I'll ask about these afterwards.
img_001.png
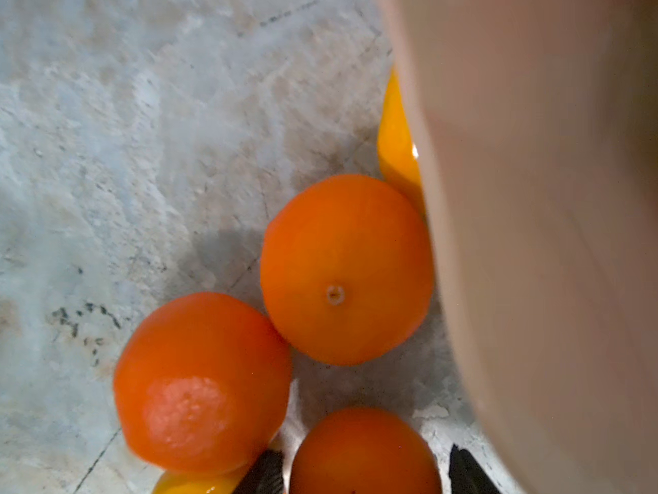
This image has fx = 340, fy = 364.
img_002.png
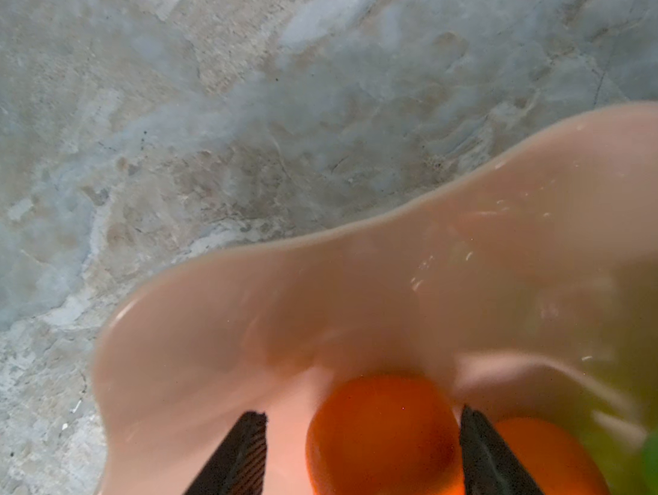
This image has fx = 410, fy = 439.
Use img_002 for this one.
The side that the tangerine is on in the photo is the right.
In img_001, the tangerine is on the left.
